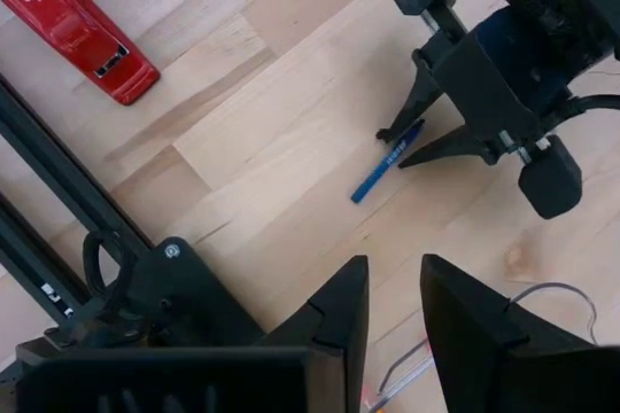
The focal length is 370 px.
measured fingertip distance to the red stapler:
10.2 inches
